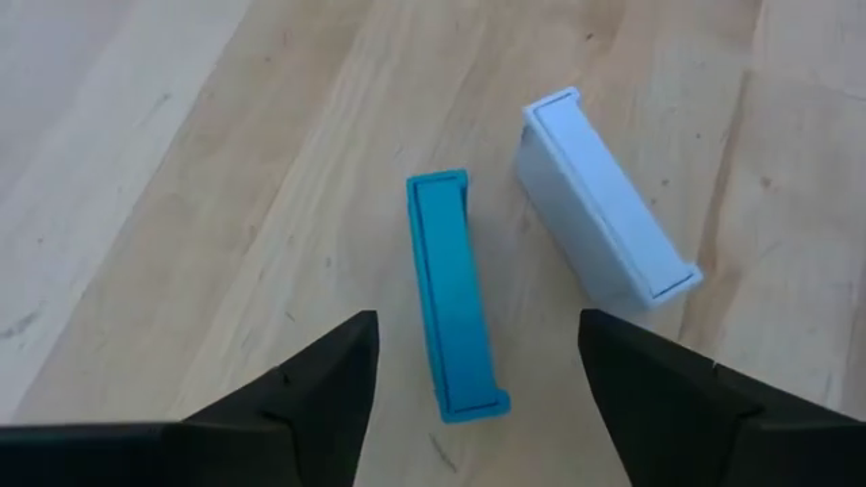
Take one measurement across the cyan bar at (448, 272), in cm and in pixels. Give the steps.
Real size ≈ 6.1 cm
Edge pixels: (430, 173), (476, 419)
Size in the image = sqrt((476 - 430)^2 + (419 - 173)^2) = 250 px
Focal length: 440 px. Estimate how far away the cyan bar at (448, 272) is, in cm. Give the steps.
Depth = focal length * real size / size in the image = 440 * 6.1 / 250 = 10.7 cm
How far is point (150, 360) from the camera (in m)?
0.14
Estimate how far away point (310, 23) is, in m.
0.17
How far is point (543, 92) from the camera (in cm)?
15.5
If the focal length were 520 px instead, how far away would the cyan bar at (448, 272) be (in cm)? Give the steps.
Depth = focal length * real size / size in the image = 520 * 6.1 / 250 = 12.7 cm
